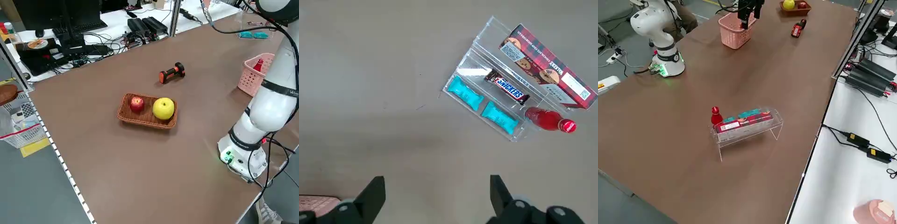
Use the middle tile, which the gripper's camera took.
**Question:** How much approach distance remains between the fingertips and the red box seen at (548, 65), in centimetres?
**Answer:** 24.7

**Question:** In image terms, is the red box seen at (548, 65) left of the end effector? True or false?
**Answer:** false

